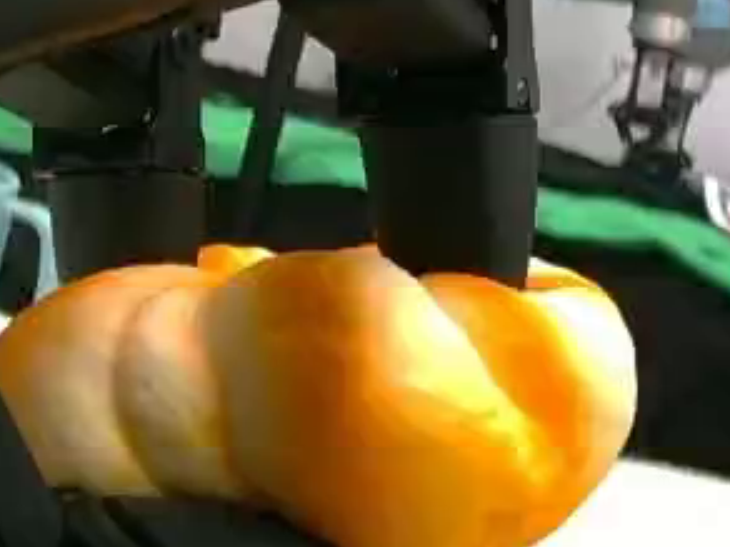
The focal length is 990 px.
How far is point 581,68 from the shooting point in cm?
173.6

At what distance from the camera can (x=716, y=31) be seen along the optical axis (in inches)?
47.61

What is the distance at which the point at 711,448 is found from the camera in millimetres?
767

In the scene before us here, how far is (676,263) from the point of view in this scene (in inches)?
30.77

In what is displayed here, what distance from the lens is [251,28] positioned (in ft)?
5.46

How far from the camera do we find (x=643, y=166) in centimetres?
126.0

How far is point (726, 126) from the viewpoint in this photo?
1.84 m
